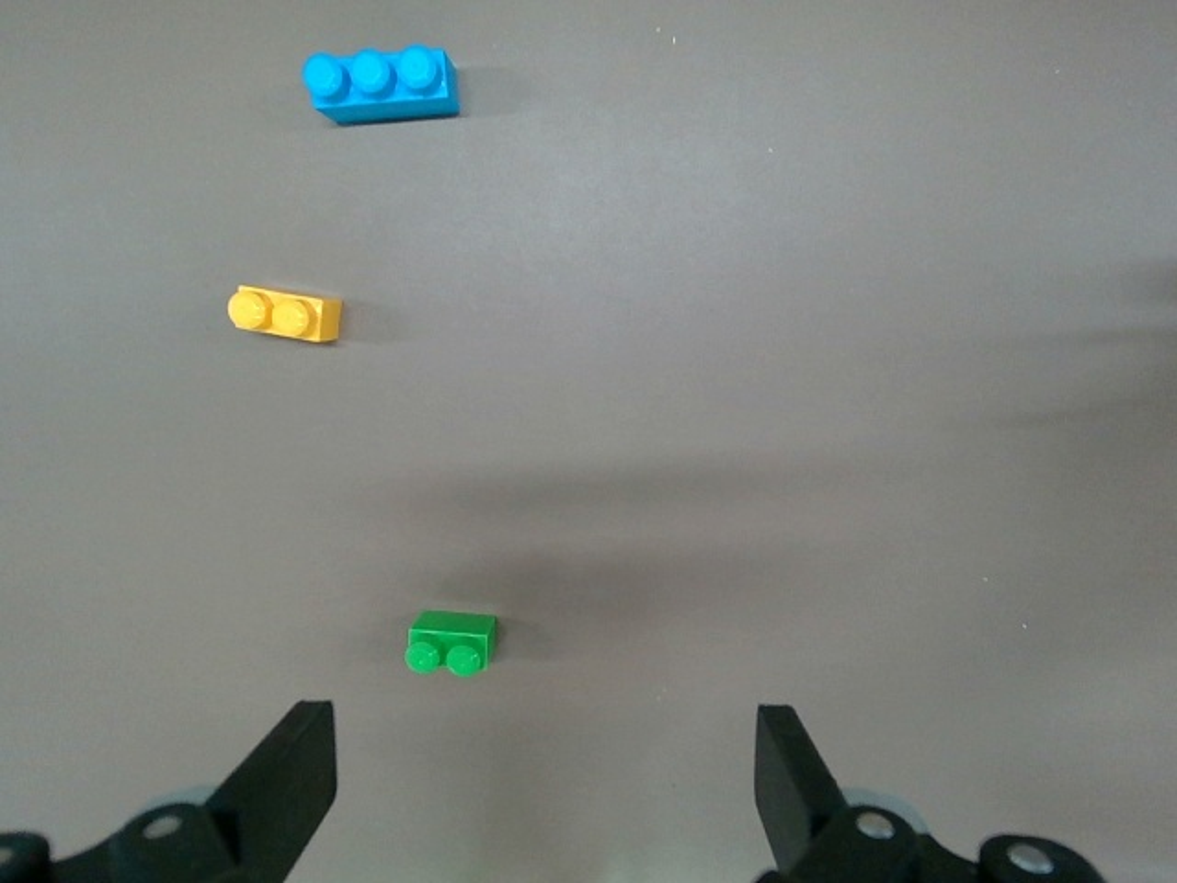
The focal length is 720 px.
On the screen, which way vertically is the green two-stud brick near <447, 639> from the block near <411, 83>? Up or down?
Down
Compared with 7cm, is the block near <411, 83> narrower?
Yes
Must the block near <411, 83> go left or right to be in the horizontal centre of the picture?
Right
